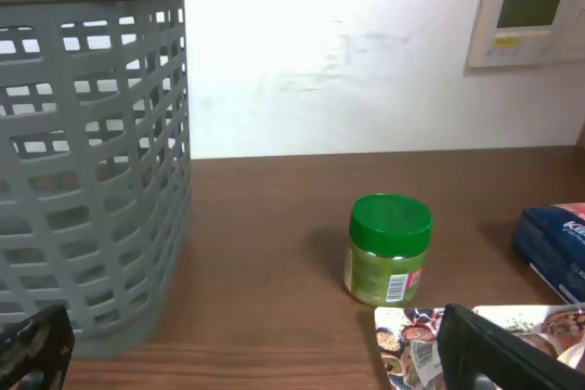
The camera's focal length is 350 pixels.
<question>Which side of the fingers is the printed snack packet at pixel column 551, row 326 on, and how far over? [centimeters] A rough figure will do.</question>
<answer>right: 19 cm</answer>
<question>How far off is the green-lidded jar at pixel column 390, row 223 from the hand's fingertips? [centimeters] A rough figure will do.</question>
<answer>around 21 cm</answer>
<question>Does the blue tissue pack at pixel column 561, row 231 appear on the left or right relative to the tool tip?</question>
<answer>right</answer>
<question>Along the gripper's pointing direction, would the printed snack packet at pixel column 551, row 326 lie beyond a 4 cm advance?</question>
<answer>yes</answer>
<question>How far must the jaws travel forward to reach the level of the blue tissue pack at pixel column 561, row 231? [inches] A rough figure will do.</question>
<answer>around 8 in</answer>
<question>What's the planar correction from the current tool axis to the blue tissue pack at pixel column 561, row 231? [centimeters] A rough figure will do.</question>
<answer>right: 27 cm, down: 9 cm</answer>
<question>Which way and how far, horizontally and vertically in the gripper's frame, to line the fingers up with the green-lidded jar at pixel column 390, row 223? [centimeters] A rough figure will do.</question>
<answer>right: 10 cm, down: 7 cm</answer>
